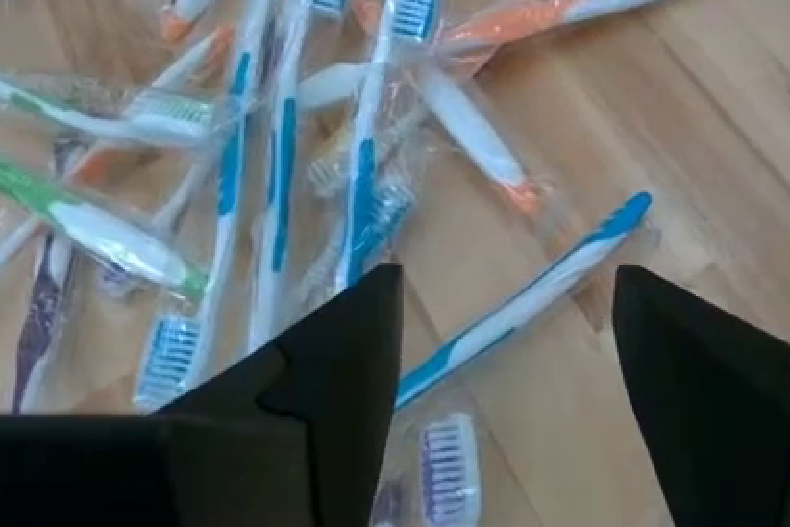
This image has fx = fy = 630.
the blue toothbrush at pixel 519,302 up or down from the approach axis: Down
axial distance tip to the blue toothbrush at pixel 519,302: 71 mm
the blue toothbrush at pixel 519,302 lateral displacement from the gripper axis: Right: 11 mm
